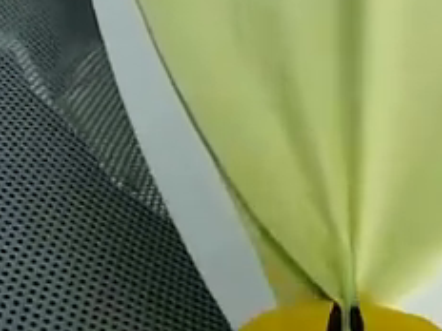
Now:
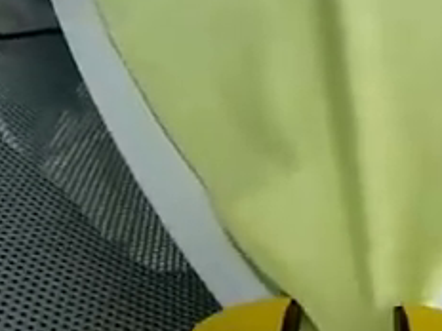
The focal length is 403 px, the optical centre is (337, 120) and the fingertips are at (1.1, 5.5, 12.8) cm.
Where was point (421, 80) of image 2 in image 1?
[441, 51]
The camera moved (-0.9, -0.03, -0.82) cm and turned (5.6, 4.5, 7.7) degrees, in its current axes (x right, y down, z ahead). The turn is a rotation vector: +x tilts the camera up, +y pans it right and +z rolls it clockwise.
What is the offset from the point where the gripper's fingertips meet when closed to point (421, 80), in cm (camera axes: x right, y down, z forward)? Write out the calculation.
Match in image 1: (441, 51)
Lens distortion: small
Corrected for the turn = (441, 51) rotated by (-5.6, -4.5, -7.7) degrees = (400, 81)
Shift in x = 400 - 421 = -21 px
Pixels from centre = 400 - 337 = 63 px
Depth = (focal length * move right - pixels from centre * move ahead) / shift = (403 * (-0.9) - 63 * (-0.82)) / (-21) = (-362.7 - (-51.66)) / (-21) = -311.04 / (-21) = 14.8 cm
Right of the camera = (x - centre x) * depth / focal length = (421 - 337) * 14.8 / 403 = 3.1 cm
Down from the camera = (y - centre y) * depth / focal length = (80 - 120) * 14.8 / 403 = -1.5 cm
Offset = (right, down, depth) - fingertips = (3.1, -1.5, 14.8) - (1.1, 5.5, 12.8) = (2.0, -7.0, 2.0) cm
Would the fingertips close on that exact spot? no
